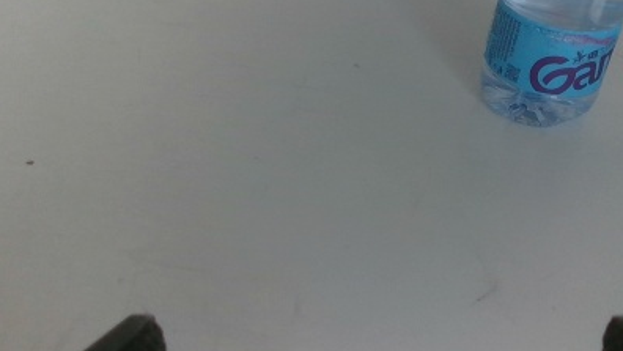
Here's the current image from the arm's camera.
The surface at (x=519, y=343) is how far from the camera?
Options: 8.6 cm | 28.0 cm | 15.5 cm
28.0 cm

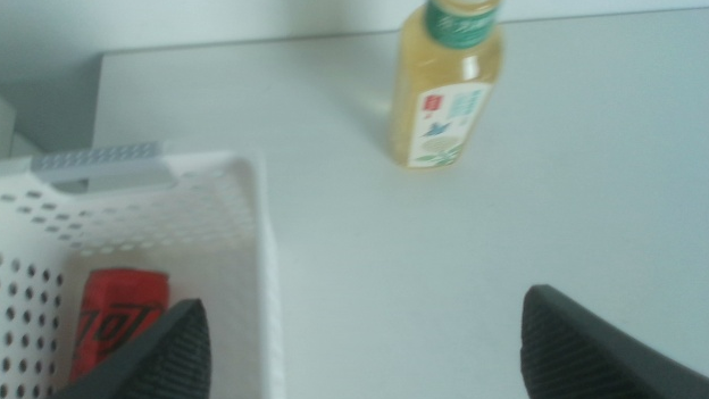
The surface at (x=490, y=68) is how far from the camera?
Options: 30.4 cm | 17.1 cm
30.4 cm

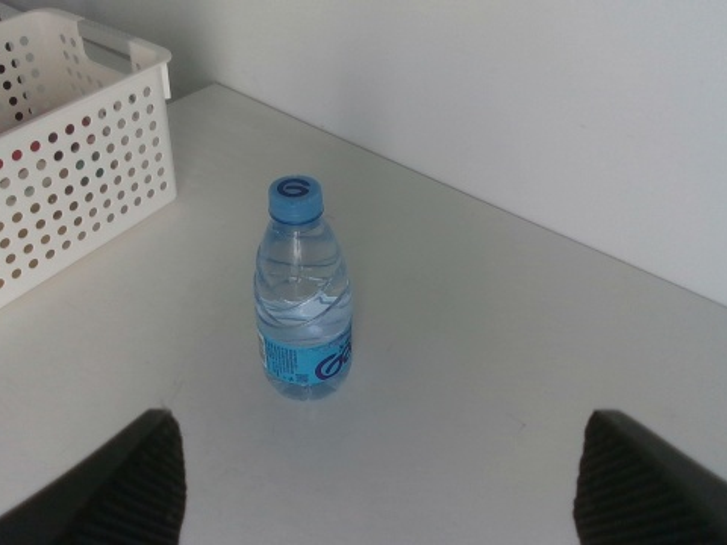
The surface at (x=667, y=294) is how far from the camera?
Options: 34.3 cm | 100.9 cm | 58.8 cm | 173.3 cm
58.8 cm

